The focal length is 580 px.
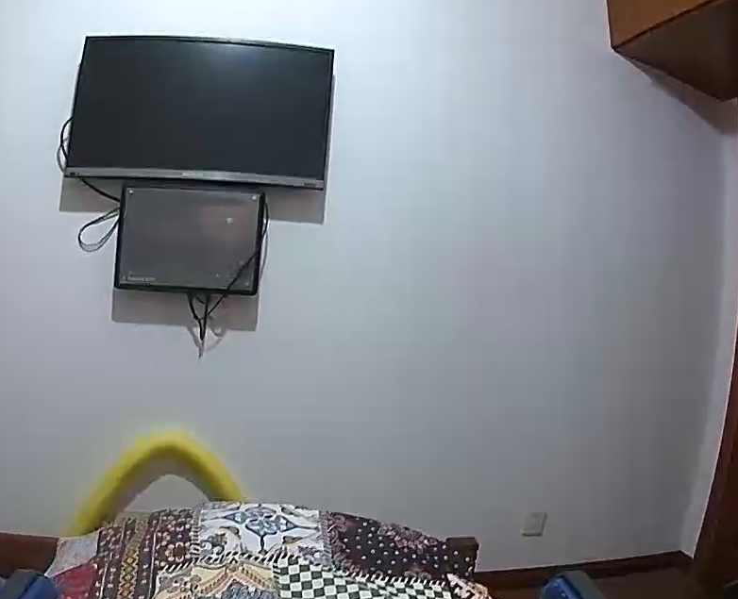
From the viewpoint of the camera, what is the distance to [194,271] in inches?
59.50

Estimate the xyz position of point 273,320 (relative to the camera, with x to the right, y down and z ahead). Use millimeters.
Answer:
(-272, 57, 1646)

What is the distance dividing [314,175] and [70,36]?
88.7cm

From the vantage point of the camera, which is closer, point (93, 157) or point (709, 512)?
point (93, 157)

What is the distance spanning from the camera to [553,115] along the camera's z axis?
6.204ft

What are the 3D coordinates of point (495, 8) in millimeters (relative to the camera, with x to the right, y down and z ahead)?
(462, -1043, 1838)

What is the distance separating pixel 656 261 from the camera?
201.3 centimetres

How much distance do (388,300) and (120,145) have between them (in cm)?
89.2

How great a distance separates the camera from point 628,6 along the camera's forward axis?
1840mm

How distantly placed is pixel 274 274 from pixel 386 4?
972 millimetres

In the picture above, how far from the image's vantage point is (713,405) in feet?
6.904

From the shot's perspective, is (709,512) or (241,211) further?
(709,512)

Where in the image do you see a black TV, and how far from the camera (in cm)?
(200, 112), 151.5 cm

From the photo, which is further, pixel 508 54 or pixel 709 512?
pixel 709 512

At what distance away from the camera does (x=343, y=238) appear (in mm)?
1699

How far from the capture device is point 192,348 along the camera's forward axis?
62.40 inches

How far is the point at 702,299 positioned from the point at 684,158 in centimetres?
56.9

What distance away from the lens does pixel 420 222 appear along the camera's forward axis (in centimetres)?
176.2
